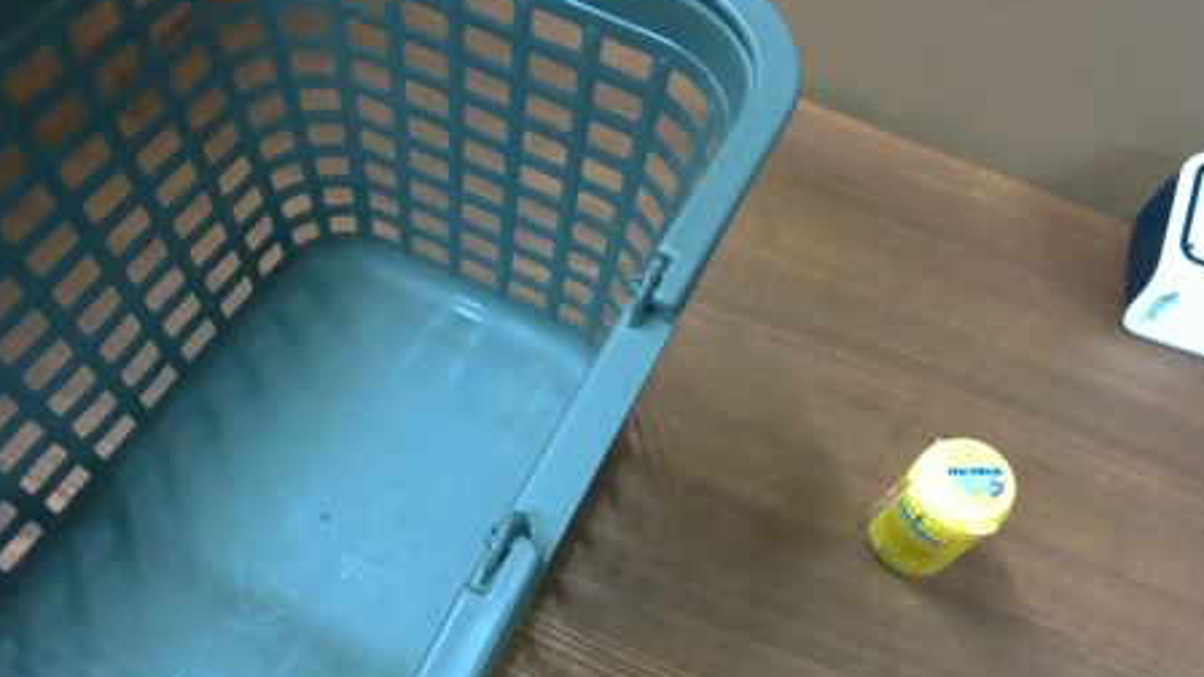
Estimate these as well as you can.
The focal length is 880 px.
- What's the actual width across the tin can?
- 0.052 m
